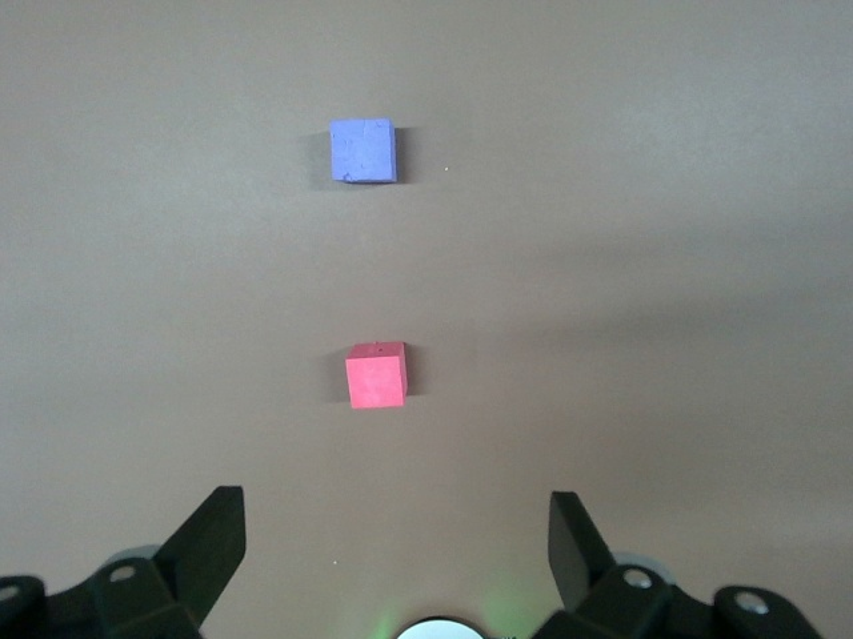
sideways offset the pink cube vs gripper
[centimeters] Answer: left by 5.2
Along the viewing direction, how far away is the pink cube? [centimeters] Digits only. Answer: 57.2
